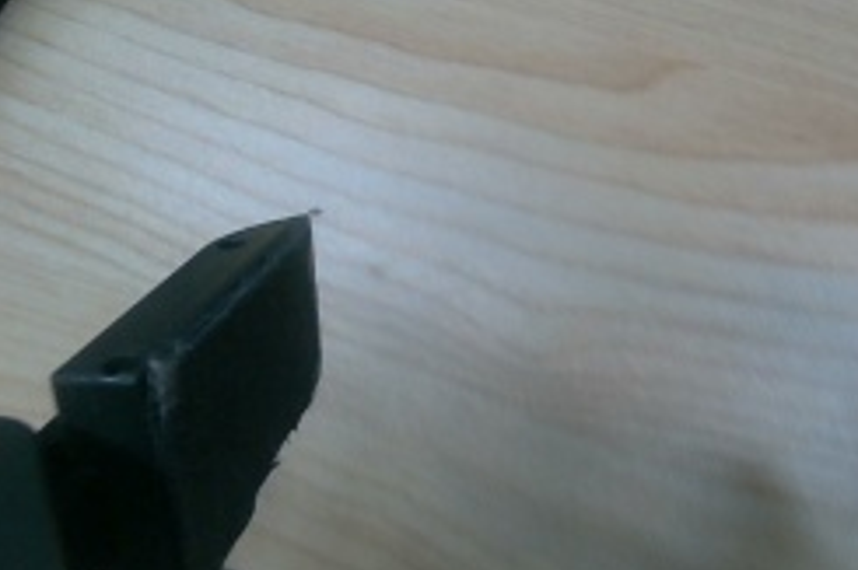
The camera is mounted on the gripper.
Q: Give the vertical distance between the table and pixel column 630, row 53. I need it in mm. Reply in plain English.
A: Measured up from the table, pixel column 630, row 53 is at 0 mm.
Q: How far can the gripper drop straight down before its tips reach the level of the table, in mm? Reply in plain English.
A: To bring its tips level with the table, the hand must descend 26 mm.
